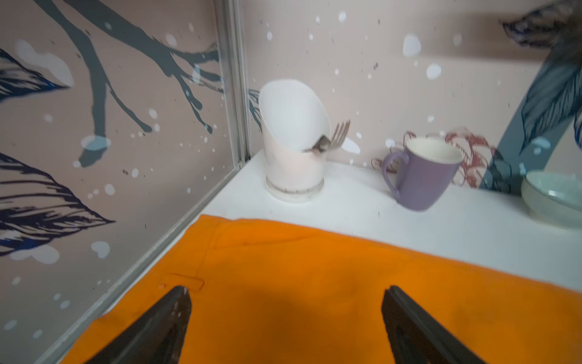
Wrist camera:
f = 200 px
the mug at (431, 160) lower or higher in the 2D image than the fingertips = higher
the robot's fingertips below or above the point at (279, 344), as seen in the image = above
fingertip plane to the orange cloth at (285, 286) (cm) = 10.4
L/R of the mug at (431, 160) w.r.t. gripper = right
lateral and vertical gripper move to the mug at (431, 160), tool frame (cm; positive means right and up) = (21.2, -2.5)
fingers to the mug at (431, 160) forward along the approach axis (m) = 0.217
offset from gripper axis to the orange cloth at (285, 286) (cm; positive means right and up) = (-0.2, -13.4)
